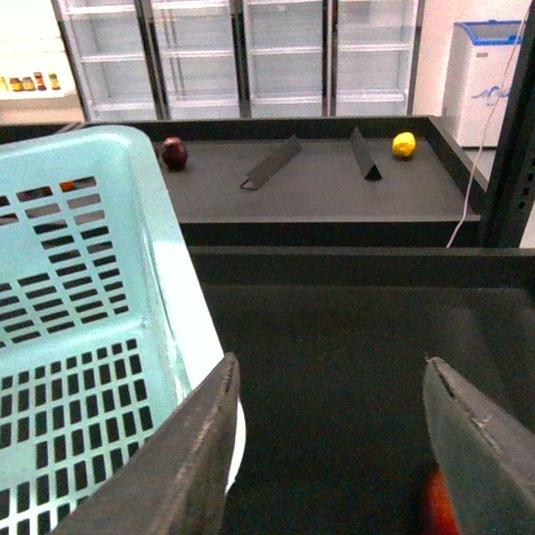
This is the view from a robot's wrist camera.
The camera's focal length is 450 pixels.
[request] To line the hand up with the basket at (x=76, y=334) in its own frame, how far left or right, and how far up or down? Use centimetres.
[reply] left: 20.5, then down: 17.9
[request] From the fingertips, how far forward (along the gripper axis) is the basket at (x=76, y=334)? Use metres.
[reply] 0.241
